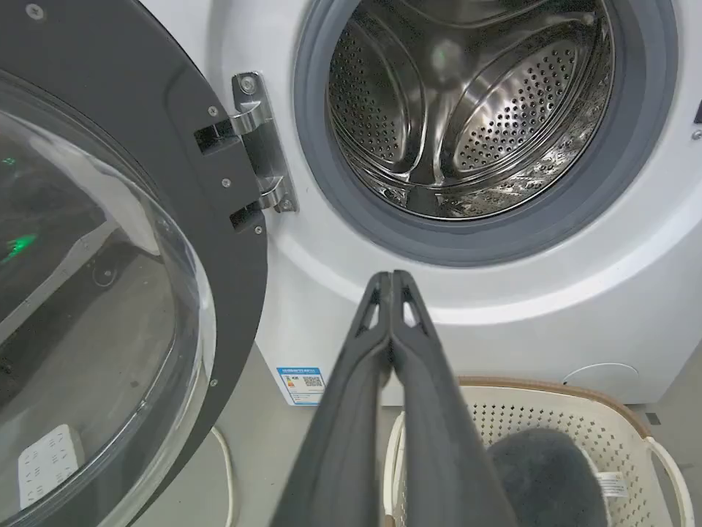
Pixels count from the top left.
Prompt: distance camera the point at (188, 78)
Use a full sentence.
Response: The range from the camera to the point at (188, 78) is 26.9 cm.

Prompt: What distance is the point at (131, 25) from the camera at? Use a full sentence.
Response: From where the picture was taken, the point at (131, 25) is about 23.2 cm away.

Prompt: Need to know the nearer one: the point at (662, 177) or the point at (512, 438). Use a full sentence.
Response: The nearer to the camera, of the point at (662, 177) and the point at (512, 438), is the point at (662, 177).

Prompt: what depth is the point at (640, 453) at
Use a full sentence.
Response: From the lens, the point at (640, 453) is about 37.7 cm away.

Prompt: In this picture, how far from the camera is the point at (485, 421)? Use a full sentence.
Response: By my estimate, the point at (485, 421) is 51.1 cm from the camera.

Prompt: At what distance from the camera does the point at (633, 156) appear? Use a full sentence.
Response: The point at (633, 156) lies at roughly 30.7 cm from the camera.

